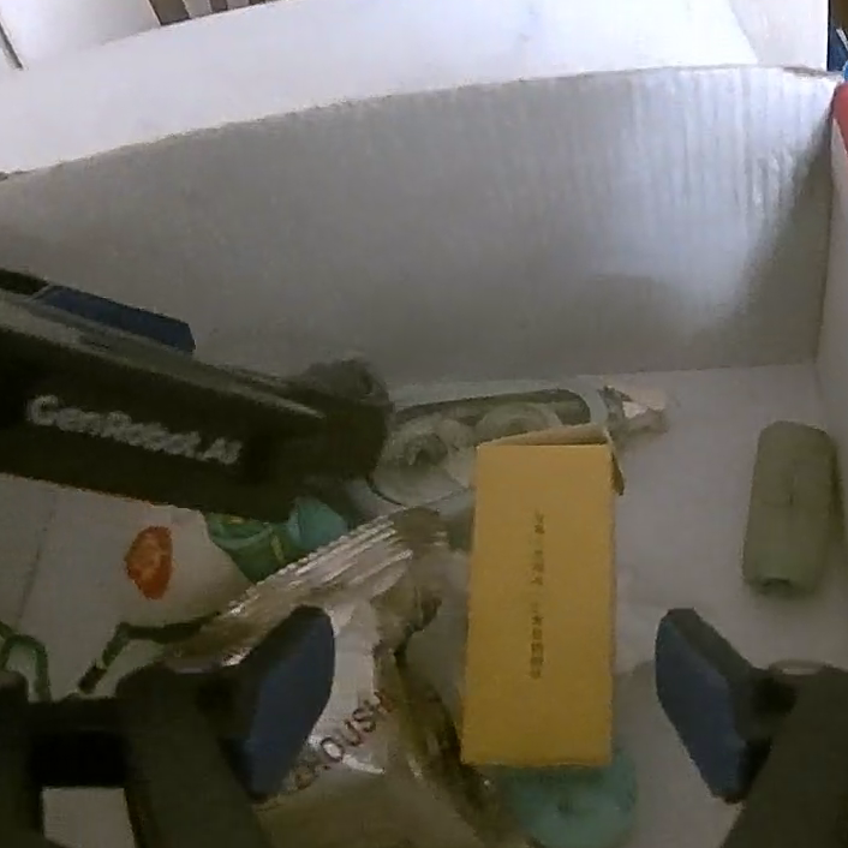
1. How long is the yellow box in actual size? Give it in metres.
0.071
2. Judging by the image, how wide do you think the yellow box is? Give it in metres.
0.030
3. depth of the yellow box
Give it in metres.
0.191
